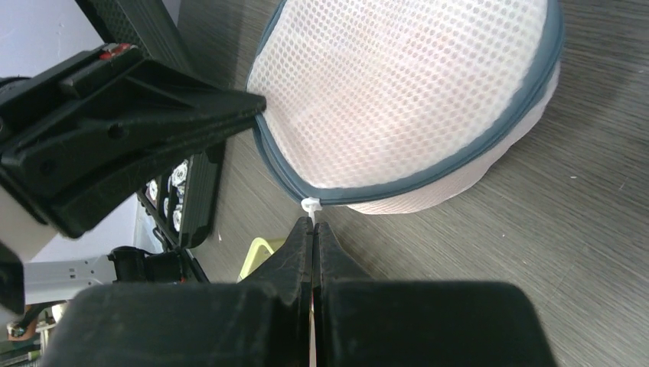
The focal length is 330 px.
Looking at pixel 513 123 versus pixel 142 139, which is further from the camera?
pixel 142 139

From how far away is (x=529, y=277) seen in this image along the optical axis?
22.4cm

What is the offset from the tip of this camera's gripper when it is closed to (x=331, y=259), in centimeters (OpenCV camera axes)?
(0.6, 0.3, -5.4)

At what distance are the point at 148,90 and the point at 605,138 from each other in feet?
0.873

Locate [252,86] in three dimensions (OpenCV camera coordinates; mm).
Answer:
(-43, -64, 208)

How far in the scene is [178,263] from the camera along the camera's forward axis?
647 millimetres

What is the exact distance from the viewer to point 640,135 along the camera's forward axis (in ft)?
0.593

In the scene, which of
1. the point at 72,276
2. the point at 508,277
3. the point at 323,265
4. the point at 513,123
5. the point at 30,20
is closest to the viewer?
the point at 323,265

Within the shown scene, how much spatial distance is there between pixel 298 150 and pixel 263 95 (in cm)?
4.9

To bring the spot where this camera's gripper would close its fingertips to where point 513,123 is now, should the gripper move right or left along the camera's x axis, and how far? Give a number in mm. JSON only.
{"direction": "right", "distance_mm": 80}

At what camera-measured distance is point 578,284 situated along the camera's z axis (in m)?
0.204

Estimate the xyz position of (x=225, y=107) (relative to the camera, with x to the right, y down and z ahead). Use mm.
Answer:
(-54, -46, 188)

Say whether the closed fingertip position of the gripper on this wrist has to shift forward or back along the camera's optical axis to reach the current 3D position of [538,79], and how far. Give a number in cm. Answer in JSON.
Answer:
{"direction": "back", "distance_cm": 2.2}

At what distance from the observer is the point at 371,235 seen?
0.322m

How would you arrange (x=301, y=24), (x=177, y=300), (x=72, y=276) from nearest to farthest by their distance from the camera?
(x=177, y=300) < (x=301, y=24) < (x=72, y=276)

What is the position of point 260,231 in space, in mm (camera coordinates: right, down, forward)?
(-84, 61, 465)

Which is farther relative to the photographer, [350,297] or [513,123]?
[513,123]

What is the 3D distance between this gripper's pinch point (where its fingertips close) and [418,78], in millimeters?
83

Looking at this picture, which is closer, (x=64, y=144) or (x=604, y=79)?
(x=64, y=144)

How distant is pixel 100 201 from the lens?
17.1 centimetres

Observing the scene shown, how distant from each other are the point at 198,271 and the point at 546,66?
0.626m

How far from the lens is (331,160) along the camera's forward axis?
0.167 m

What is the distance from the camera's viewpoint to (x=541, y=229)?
0.714 feet

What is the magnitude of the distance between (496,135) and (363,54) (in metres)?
0.078

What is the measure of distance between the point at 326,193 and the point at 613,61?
182mm

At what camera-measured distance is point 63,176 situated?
0.152 meters

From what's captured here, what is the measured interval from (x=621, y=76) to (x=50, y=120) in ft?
0.986
